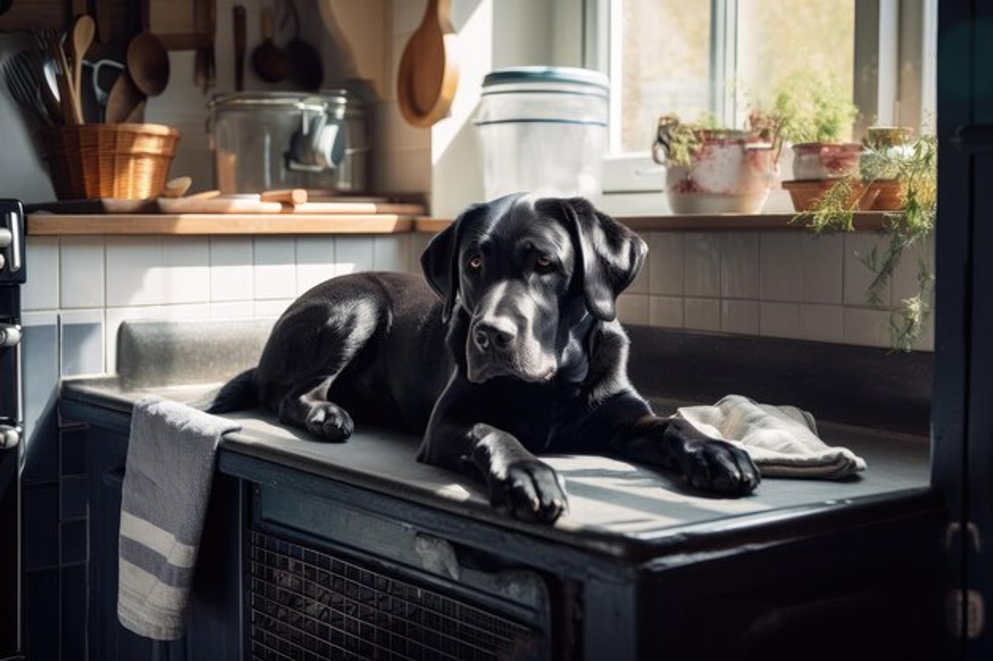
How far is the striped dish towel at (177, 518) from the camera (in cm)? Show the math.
Endpoints: (189, 406), (126, 629)
True size ~ 34.4 cm
Size in the image = sqrt((189 - 126)**2 + (629 - 406)**2) = 232 px
Focal length ~ 1330 px
Distance from the camera = focal length * true size / size in the image = 1330 * 34.4 / 232 = 197.2 cm
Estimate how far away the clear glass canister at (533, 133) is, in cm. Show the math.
Endpoints: (474, 123), (608, 123)
True size ~ 25.0 cm
Size in the image = 608 - 474 = 134 px
Distance from the camera = focal length * true size / size in the image = 1330 * 25.0 / 134 = 248.1 cm
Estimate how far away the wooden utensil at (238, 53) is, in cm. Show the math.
Endpoints: (239, 4), (239, 91)
True size ~ 18.1 cm
Size in the image = 91 - 4 = 87 px
Distance from the camera = focal length * true size / size in the image = 1330 * 18.1 / 87 = 276.7 cm
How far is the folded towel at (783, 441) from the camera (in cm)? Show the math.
Endpoints: (689, 422), (862, 458)
True size ~ 22.2 cm
Size in the image = sqrt((862 - 689)**2 + (458 - 422)**2) = 177 px
Distance from the camera = focal length * true size / size in the image = 1330 * 22.2 / 177 = 166.8 cm
